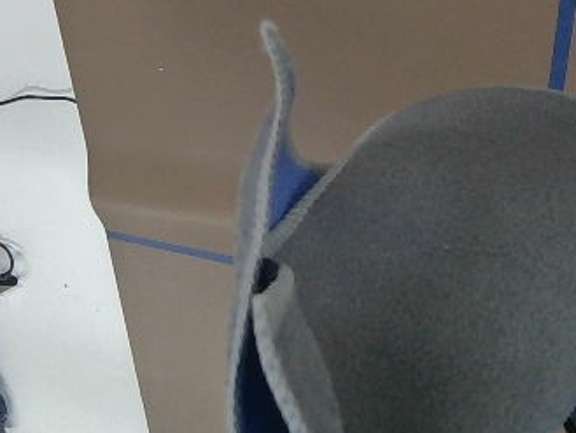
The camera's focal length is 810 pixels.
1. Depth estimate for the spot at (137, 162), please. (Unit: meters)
0.728m
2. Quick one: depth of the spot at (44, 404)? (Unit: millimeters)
1248mm
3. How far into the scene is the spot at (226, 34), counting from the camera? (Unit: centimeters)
61.2cm
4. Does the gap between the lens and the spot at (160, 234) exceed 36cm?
yes
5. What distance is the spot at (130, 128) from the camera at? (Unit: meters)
0.707m
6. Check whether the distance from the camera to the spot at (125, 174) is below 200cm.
yes
